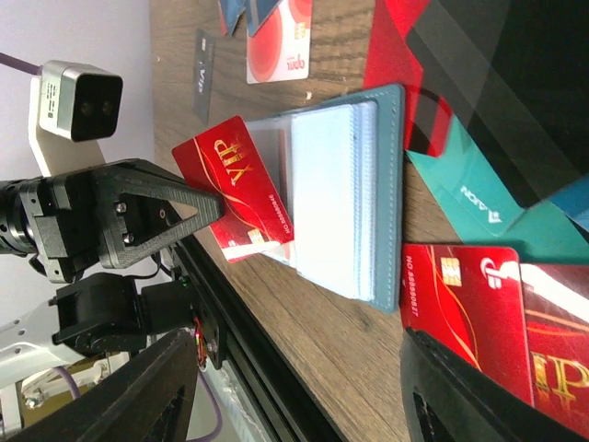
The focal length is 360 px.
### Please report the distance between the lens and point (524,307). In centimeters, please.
Roughly 11.9 centimeters.

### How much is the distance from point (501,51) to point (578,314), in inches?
Somewhere around 3.4 inches.

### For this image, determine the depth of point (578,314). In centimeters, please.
Depth: 10.5 centimeters.

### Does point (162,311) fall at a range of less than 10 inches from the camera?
Nope.

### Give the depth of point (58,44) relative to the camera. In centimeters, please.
Close to 54.1 centimeters.

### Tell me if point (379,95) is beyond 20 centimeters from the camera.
Nope.

